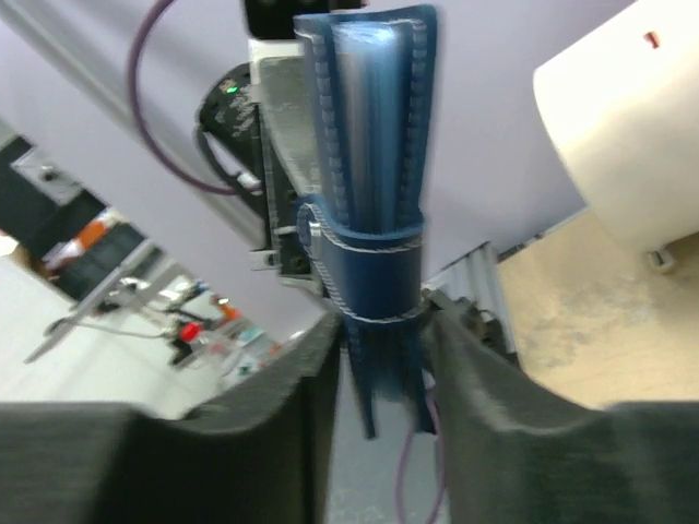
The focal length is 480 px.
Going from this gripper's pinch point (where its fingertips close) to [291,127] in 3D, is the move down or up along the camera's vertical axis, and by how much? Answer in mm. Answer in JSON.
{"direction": "up", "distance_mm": 73}

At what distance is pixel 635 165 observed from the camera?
0.405 metres

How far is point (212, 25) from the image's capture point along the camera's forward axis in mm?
688

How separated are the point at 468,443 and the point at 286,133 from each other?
0.490 feet

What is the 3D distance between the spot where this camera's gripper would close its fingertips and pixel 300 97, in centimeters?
10.9

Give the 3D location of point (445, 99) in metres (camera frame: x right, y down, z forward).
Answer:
(0.139, -0.235, 0.680)

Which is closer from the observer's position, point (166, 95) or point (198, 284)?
point (166, 95)

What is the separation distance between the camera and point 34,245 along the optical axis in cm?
112.9

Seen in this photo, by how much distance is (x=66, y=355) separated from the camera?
2656 millimetres

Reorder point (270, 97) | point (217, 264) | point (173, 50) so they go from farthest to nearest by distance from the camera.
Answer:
point (217, 264)
point (173, 50)
point (270, 97)

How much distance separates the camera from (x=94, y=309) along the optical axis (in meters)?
1.358

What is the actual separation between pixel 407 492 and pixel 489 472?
540mm

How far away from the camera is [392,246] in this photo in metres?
0.096

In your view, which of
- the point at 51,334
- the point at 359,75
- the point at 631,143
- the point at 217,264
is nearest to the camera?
the point at 359,75

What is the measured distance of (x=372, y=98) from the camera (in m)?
0.086

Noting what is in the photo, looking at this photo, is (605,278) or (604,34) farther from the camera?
(605,278)

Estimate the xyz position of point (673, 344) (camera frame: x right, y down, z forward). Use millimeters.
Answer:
(321, 82, 438)

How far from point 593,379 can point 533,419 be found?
1.599 feet

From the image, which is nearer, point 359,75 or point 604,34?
point 359,75

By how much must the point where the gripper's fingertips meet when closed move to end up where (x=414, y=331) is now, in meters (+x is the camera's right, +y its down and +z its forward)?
(0.003, -0.002, -0.040)

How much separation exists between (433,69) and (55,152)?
1.076 metres

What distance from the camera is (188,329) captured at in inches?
33.63

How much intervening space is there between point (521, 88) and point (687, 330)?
39.2cm

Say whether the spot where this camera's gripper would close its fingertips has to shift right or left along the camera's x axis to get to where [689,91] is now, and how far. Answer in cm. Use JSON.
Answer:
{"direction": "right", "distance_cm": 26.6}

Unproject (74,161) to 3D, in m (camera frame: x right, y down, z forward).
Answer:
(-0.532, -0.196, 0.972)

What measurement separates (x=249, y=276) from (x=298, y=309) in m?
0.133

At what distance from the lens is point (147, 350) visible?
3.005 m
